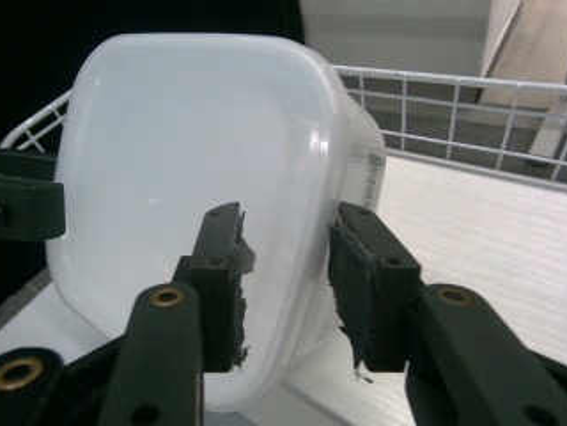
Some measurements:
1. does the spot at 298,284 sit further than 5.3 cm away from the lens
yes
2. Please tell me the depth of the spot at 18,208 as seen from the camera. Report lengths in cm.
17.0
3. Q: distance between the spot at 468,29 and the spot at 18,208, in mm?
1677
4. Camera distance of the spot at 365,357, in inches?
3.2
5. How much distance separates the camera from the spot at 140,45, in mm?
174
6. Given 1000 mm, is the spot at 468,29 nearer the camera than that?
no
